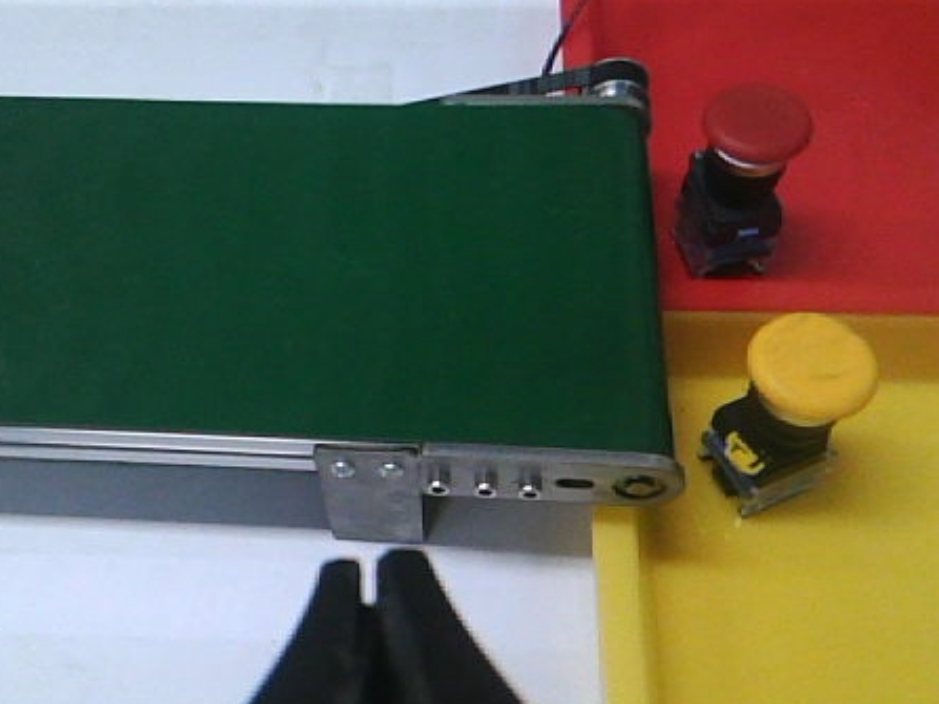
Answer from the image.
Q1. Is the measured width of the yellow button at [814, 368] below 2 inches? Return JSON.
A1. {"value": true}

Q2. quick one: in the image, would the red plastic tray at [891, 5] go down or up to get to the red button at [757, 125]? Return JSON.
A2. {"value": "down"}

Q3. Along the camera's depth axis, is the yellow button at [814, 368] farther or closer than the red plastic tray at [891, 5]? Return JSON.
A3. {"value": "closer"}

Q4. When the red plastic tray at [891, 5] is moved over to the adjoining yellow plastic tray at [826, 660], does it end up farther from the camera or closer to it? Return JSON.
A4. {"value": "closer"}

